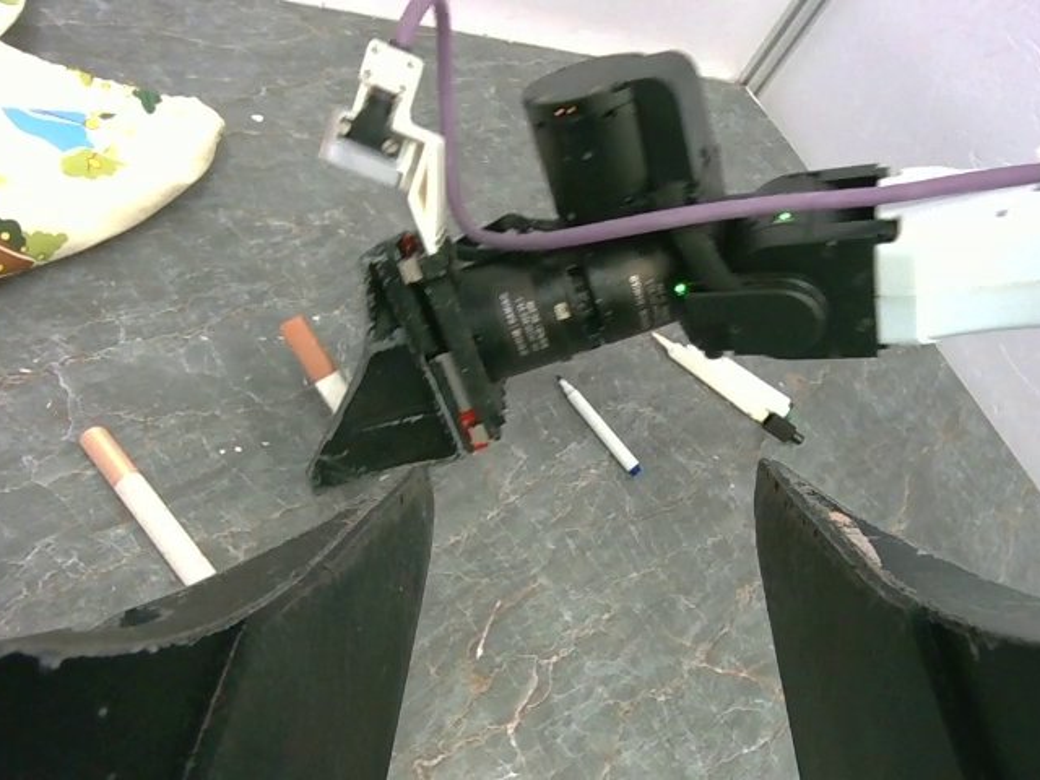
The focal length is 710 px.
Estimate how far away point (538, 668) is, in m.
0.38
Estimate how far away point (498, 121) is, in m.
0.63
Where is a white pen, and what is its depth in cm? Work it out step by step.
Position in the image: (598, 426)
Endpoints: (557, 378), (638, 473)
Size in pixels = sqrt((638 - 557)^2 + (473 - 378)^2) = 125 px
Physical size: about 8.6 cm
Depth = focal length * physical size / size in pixels = 710 * 8.6 / 125 = 48.8 cm
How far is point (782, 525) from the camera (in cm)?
12.5
